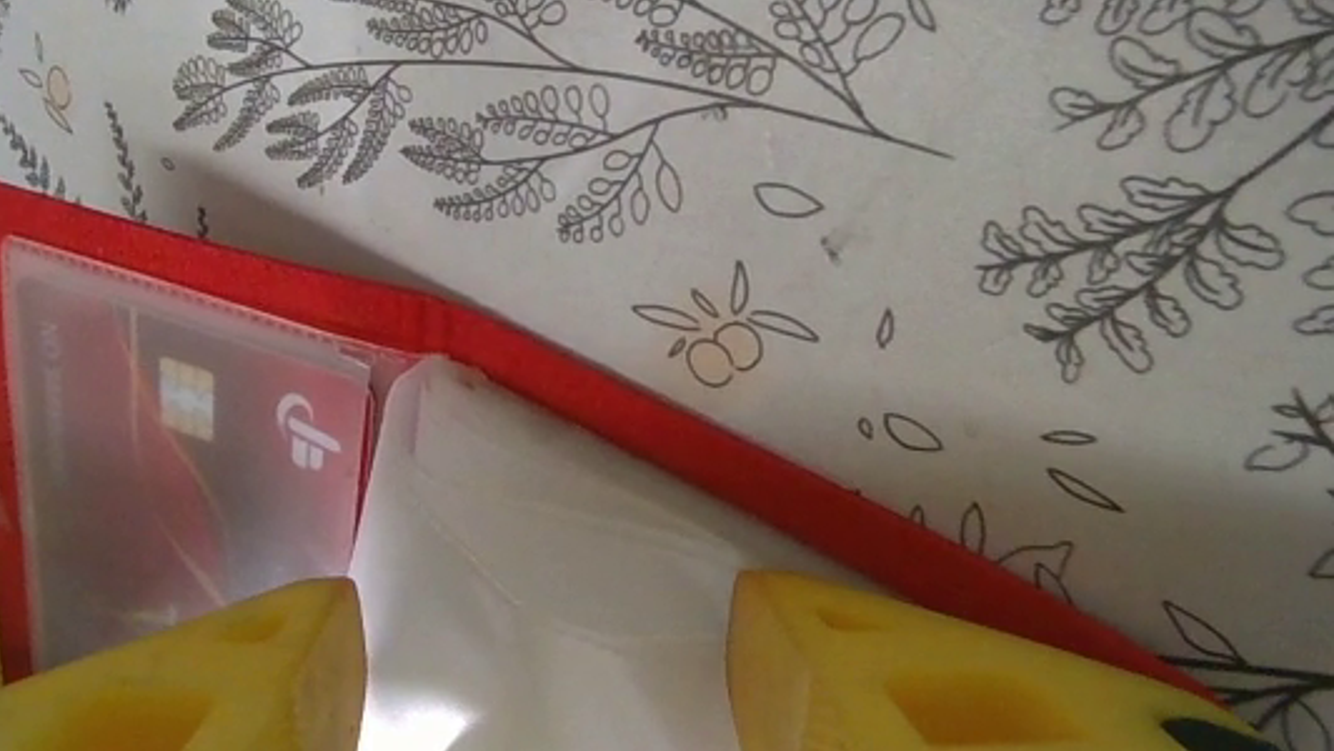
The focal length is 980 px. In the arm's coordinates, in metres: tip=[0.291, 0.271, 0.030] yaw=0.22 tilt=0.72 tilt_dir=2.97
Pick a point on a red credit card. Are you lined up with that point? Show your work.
Red credit card: at (191, 436)
Where the gripper would land if lowered vertically: (617, 576)
Error right in the picture: about -0.063 m
Error up in the picture: about 0.004 m
Picture right, in the arm's axes = (cos(yaw), sin(yaw)) = (cos(0.22), sin(0.22)) = (0.976, 0.218)
Picture up, in the arm's axes = (-sin(yaw), cos(yaw)) = (-0.218, 0.976)
Move = error right * picture right + error up * picture up = -0.063 * (0.976, 0.218) + 0.004 * (-0.218, 0.976) = (-0.062, -0.010) m
Goal = tip + move = (0.291, 0.271) + (-0.062, -0.010) = (0.229, 0.261) m
Length of the move = sqrt((-0.062)^2 + (-0.010)^2) = 0.063 m
Lined up (within 0.02 m)? 0.063 >= 0.02, so no
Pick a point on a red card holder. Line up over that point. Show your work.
Red card holder: at (379, 324)
Where the gripper would land if lowered vertically: (617, 576)
Error right in the picture: about -0.035 m
Error up in the picture: about 0.021 m
Picture right, in the arm's axes = (cos(yaw), sin(yaw)) = (cos(0.22), sin(0.22)) = (0.976, 0.218)
Picture up, in the arm's axes = (-sin(yaw), cos(yaw)) = (-0.218, 0.976)
Move = error right * picture right + error up * picture up = -0.035 * (0.976, 0.218) + 0.021 * (-0.218, 0.976) = (-0.039, 0.013) m
Goal = tip + move = (0.291, 0.271) + (-0.039, 0.013) = (0.252, 0.284) m
Length of the move = sqrt((-0.039)^2 + 0.013^2) = 0.041 m
Already lined up (within 0.02 m)? 0.041 >= 0.02, so no
